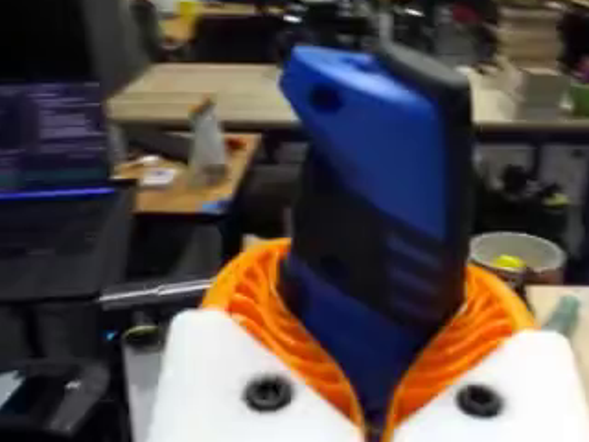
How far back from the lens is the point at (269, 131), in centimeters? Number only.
201.7
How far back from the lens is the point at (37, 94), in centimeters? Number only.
112.6
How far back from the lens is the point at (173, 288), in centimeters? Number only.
39.6
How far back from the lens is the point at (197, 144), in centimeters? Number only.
158.1
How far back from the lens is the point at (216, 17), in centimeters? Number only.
361.8
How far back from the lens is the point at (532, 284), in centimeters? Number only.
97.2
